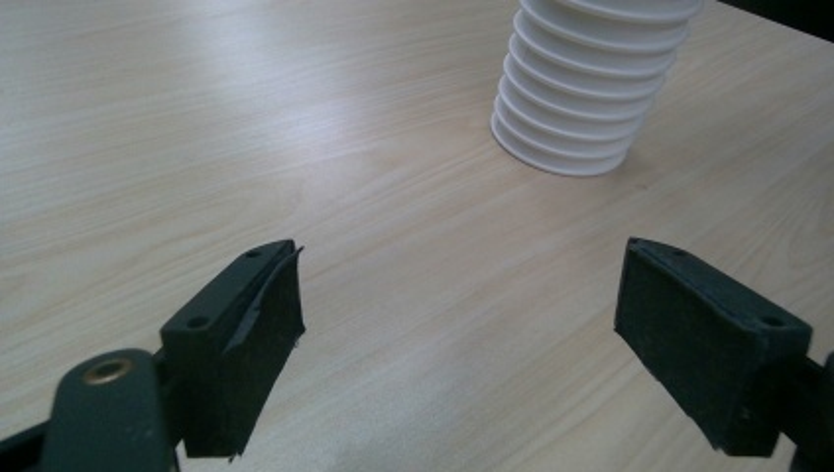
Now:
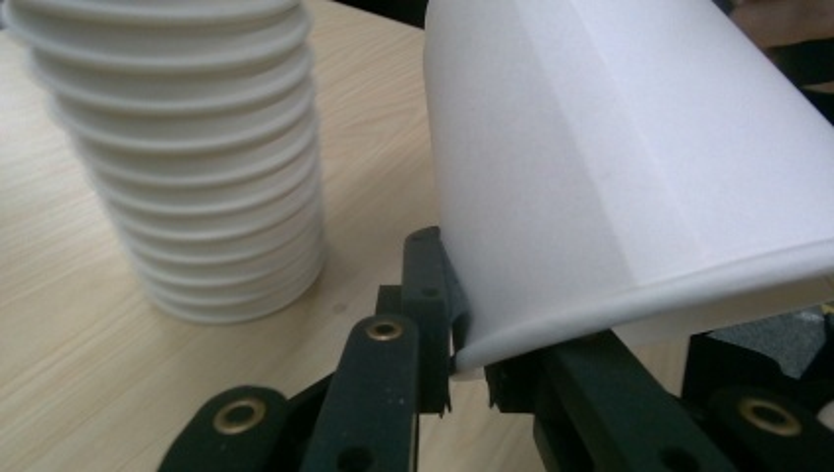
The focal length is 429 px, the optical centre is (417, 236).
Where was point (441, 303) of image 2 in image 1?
on the gripper
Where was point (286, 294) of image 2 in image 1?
[606, 163]
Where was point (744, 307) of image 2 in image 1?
out of view
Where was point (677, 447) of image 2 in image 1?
on the gripper
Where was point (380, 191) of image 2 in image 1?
[667, 116]
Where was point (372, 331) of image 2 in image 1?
on the gripper
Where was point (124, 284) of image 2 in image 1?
[483, 133]
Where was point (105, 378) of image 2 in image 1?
[484, 183]
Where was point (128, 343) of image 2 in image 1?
[494, 167]
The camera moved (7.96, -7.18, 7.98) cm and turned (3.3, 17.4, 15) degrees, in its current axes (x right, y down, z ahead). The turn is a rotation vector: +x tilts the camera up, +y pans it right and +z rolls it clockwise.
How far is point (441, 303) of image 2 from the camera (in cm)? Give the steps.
Same point in image 1: it moves with the camera, so can't triangulate
Estimated depth ≈ 7.8 cm
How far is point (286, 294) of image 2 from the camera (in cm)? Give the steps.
Same point in image 1: (606, 163)
Lens distortion: small
With the camera's turn undone = (606, 163) rotated by (-3.3, -17.4, -15) degrees = (446, 166)
Disparity in x = 446 − 286 = 160 px
Pixels from centre = 446 − 417 = 29 px
Depth = (focal length × move right − pixels from centre × move ahead) / disparity = (429 × 7.96 − 29 × 7.98) / 160 = (3414.84 − 231.42) / 160 = 3183.42 / 160 = 19.9 cm
